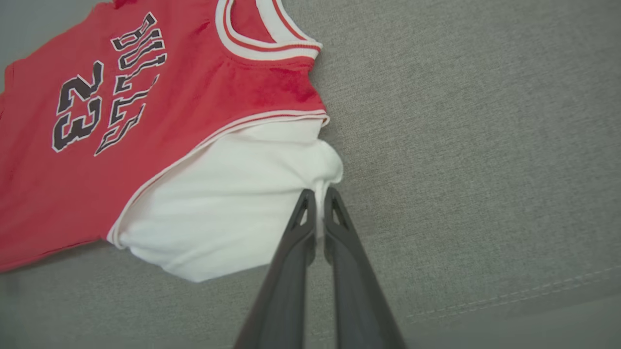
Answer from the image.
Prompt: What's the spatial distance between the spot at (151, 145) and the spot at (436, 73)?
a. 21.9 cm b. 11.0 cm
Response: a

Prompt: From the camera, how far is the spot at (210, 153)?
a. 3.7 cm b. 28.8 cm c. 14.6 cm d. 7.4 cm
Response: c

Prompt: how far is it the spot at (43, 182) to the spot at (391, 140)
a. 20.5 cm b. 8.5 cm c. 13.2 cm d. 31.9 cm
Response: d

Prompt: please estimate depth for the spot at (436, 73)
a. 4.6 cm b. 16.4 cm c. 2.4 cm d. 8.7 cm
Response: b

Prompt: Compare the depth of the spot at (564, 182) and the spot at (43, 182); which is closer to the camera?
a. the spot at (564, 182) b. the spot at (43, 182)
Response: a

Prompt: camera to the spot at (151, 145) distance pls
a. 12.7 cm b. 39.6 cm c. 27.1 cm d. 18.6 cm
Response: d

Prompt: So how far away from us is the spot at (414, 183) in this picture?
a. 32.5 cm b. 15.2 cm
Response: b

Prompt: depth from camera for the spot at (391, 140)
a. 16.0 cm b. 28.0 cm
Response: a

